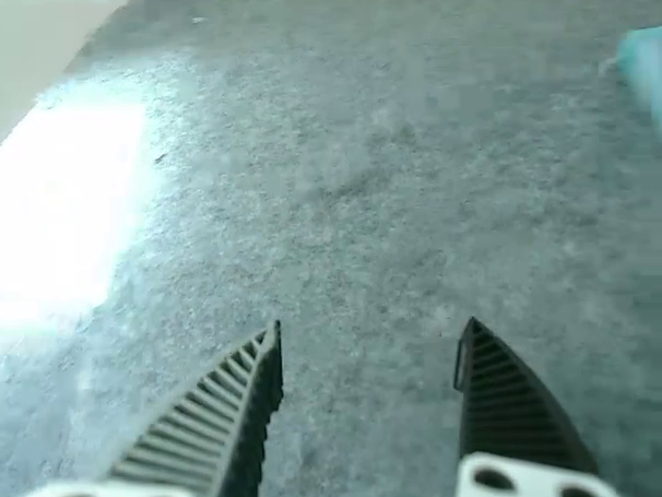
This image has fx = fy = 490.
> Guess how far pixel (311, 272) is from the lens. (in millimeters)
247 millimeters
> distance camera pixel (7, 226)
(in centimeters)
34.2 centimeters
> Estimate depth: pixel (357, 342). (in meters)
0.218 meters
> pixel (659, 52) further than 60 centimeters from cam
no
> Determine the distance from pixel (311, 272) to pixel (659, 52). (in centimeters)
21.8 centimeters
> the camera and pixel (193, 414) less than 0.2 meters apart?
yes
